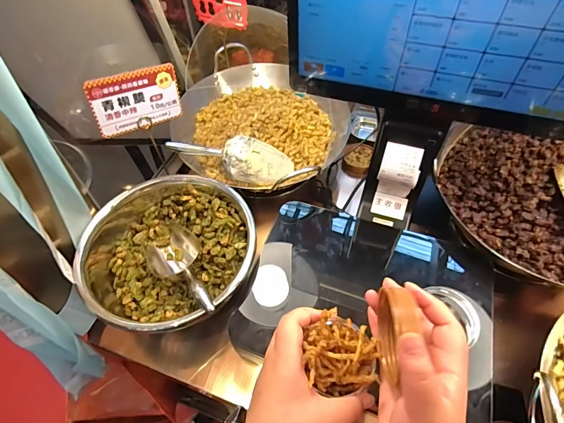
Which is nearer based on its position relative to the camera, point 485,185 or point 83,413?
point 485,185

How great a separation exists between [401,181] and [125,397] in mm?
706

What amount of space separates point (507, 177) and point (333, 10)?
398 millimetres

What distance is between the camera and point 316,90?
47.8cm

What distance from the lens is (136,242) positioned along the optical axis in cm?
63.1

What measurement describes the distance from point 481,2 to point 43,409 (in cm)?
187.5

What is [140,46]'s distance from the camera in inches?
33.07

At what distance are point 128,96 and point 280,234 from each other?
338 millimetres

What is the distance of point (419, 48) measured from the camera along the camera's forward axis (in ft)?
1.249

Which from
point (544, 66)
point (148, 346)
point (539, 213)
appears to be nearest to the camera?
point (544, 66)

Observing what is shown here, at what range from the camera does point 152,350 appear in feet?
2.314

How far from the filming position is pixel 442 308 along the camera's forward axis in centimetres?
29.6

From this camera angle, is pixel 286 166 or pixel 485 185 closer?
pixel 485 185

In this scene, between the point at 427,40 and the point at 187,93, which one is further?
the point at 187,93

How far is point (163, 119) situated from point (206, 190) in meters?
0.150

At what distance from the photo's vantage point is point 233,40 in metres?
0.991

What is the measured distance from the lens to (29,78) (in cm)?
80.0

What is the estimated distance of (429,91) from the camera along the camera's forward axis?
415 mm

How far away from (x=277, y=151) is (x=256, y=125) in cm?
7.0

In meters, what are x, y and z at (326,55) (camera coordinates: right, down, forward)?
(0.056, -0.196, 0.428)

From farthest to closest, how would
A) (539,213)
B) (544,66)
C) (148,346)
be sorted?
(148,346) > (539,213) > (544,66)

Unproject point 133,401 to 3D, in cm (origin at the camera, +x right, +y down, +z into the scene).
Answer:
(-31.5, 40.2, 73.1)

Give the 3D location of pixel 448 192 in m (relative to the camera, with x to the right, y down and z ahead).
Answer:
(0.296, -0.035, 0.611)
